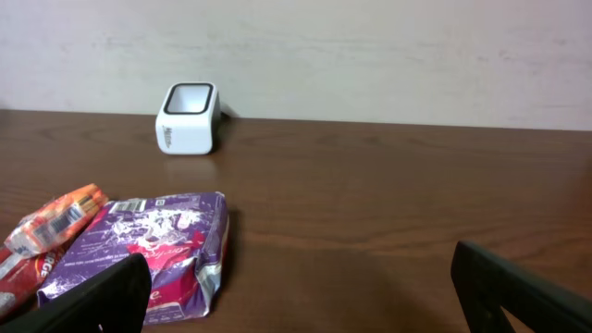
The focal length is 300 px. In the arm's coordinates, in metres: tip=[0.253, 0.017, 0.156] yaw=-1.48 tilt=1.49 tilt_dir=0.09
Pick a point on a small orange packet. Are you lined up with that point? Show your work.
Small orange packet: at (48, 227)
Going straight down, the gripper lands: below the image
Error right in the image ≈ -0.216 m
Error up in the image ≈ 0.134 m
Image right, in the arm's axes = (cos(yaw), sin(yaw)) = (cos(-1.48), sin(-1.48)) = (0.091, -0.996)
Image up, in the arm's axes = (-sin(yaw), cos(yaw)) = (0.996, 0.091)
Move = error right × image right + error up × image up = -0.216 × (0.091, -0.996) + 0.134 × (0.996, 0.091) = (0.114, 0.227) m
New position = tip + move = (0.253, 0.017) + (0.114, 0.227) = (0.367, 0.244) m
Distance to move = √(0.114² + 0.227²) = 0.254 m
Lined up (within 0.02 m)? 0.254 ≥ 0.02, so no
